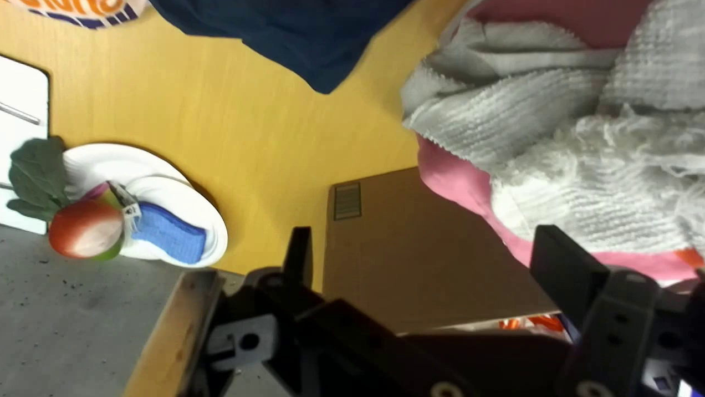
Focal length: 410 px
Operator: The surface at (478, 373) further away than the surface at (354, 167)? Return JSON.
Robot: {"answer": false}
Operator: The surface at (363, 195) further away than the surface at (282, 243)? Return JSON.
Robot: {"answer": false}
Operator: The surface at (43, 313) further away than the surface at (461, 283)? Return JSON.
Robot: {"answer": true}
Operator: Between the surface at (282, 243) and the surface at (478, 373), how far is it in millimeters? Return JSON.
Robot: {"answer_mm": 624}
